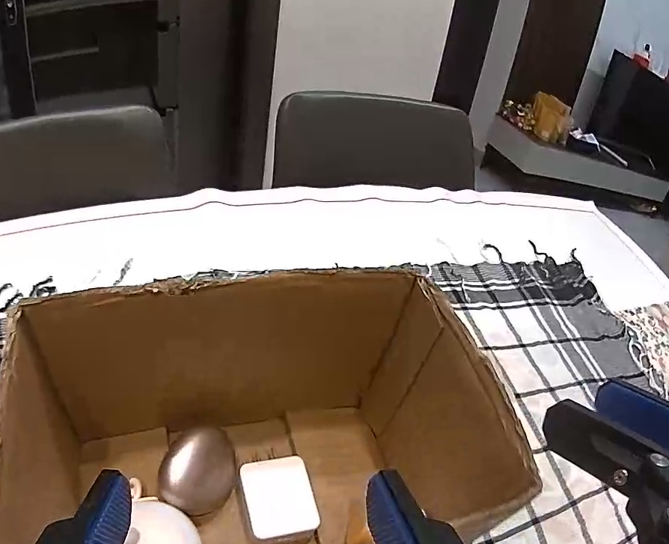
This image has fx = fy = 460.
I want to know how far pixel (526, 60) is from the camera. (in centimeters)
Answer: approximately 245.3 centimeters
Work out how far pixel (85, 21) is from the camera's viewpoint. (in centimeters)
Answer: approximately 243.6 centimeters
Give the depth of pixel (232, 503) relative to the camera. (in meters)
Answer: approximately 0.276 meters
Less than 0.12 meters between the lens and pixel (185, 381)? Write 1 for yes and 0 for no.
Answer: 0
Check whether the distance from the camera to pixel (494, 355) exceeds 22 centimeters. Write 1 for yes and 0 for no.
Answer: 1
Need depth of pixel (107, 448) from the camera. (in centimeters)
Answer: approximately 27.9 centimeters
